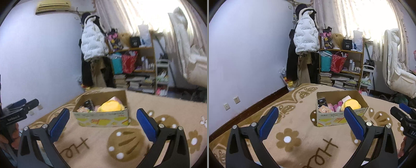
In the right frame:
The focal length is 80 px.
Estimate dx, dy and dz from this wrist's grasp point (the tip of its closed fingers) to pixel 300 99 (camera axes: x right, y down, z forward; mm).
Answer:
(-77, 76, 430)

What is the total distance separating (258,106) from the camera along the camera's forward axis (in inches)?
40.51

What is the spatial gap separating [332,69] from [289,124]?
1.009 meters

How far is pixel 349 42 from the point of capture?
960 millimetres

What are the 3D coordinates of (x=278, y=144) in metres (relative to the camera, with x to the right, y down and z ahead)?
(-0.141, 0.258, 0.245)

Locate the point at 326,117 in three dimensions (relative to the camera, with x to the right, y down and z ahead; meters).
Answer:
(0.062, 0.137, 0.306)

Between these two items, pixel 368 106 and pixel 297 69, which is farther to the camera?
pixel 297 69

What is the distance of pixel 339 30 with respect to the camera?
3.520 feet

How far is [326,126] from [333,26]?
1.412 m

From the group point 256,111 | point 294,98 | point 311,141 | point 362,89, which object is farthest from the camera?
point 362,89

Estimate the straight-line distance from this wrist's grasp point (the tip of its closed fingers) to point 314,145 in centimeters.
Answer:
25.3

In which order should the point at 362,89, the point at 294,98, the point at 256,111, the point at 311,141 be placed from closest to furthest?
the point at 311,141 → the point at 294,98 → the point at 256,111 → the point at 362,89

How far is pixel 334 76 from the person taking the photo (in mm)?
1294

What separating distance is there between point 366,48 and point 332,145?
1.442 meters

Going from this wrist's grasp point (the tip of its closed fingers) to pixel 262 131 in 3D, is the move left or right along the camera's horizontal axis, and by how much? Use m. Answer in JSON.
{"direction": "left", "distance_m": 0.048}

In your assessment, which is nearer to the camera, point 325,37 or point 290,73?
point 325,37

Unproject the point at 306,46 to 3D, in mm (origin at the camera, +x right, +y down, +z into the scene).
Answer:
(-61, -474, 912)

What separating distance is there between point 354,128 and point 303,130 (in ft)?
1.043

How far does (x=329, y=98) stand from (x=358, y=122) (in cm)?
37.2

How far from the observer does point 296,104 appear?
1.630ft

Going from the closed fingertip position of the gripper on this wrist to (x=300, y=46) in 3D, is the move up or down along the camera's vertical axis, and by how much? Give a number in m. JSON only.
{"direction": "up", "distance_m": 0.501}

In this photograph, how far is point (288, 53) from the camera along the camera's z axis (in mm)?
1176

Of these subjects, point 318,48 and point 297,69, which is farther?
point 297,69

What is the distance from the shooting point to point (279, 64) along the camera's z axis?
126.8 cm

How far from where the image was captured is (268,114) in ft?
0.267

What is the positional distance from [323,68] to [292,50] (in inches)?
21.94

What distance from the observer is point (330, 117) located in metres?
0.306
